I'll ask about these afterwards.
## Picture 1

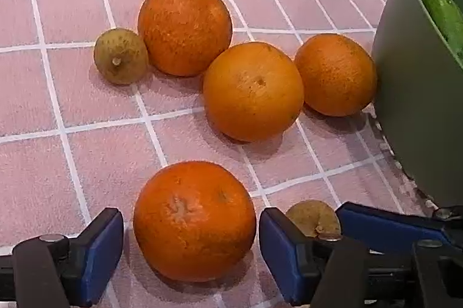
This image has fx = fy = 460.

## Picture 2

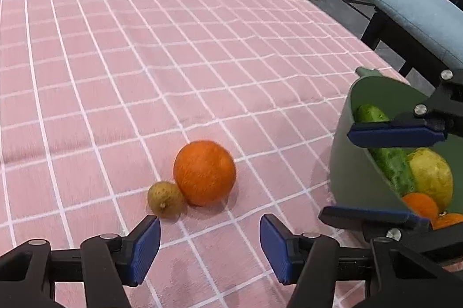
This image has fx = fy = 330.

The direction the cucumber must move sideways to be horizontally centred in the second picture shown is left.
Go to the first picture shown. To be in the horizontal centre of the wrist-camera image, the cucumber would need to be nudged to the left.
